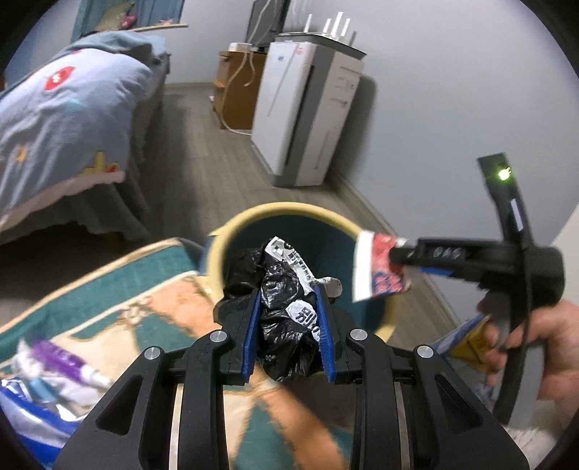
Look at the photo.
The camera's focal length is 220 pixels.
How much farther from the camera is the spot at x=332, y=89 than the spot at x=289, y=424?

45.7 centimeters.

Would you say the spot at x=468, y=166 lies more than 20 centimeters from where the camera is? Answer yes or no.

Yes.

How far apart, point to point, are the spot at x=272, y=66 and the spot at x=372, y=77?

39.5 centimeters.

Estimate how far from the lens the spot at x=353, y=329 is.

8.4 centimeters.

